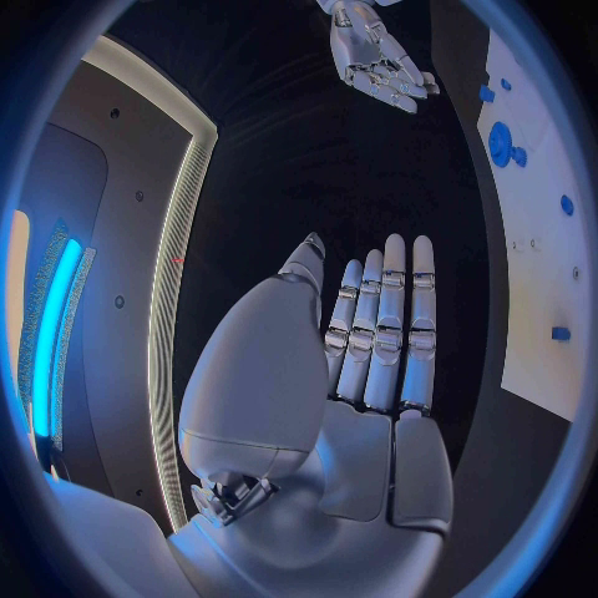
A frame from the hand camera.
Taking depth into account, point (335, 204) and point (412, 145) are 41.9 centimeters apart.
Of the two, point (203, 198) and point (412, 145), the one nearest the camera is point (412, 145).
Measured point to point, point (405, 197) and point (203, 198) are 134.4 centimeters apart.
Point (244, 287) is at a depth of 80.0 centimeters.
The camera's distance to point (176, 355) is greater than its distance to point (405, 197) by 49.5 centimeters.
